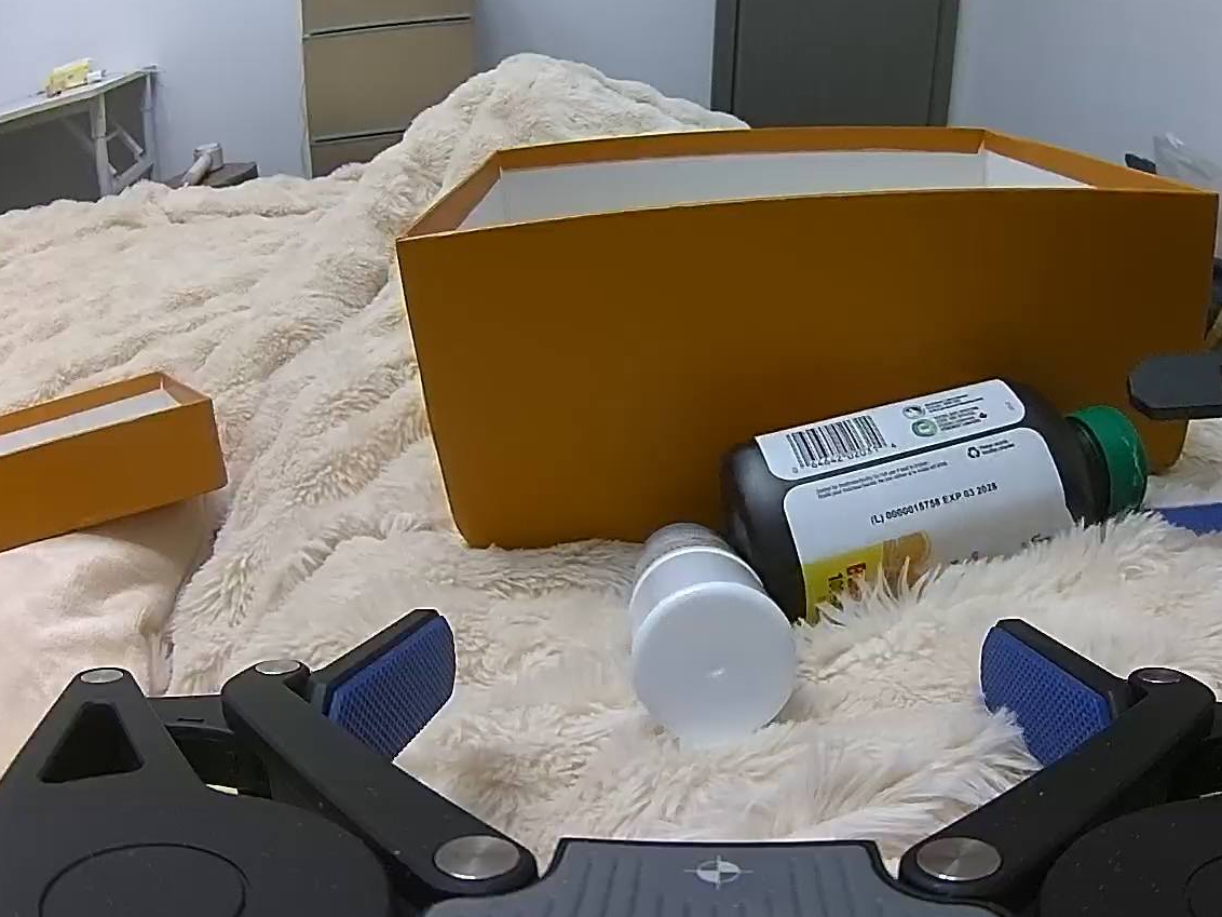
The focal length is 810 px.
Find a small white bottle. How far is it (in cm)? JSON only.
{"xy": [713, 649], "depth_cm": 16.1}
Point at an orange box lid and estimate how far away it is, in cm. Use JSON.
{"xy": [43, 464], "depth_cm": 29.8}
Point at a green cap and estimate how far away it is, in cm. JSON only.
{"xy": [1113, 459], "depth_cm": 22.1}
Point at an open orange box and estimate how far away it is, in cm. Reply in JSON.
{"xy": [800, 324], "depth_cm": 25.2}
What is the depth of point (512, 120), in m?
0.734
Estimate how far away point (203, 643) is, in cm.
26.8
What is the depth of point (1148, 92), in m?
1.559
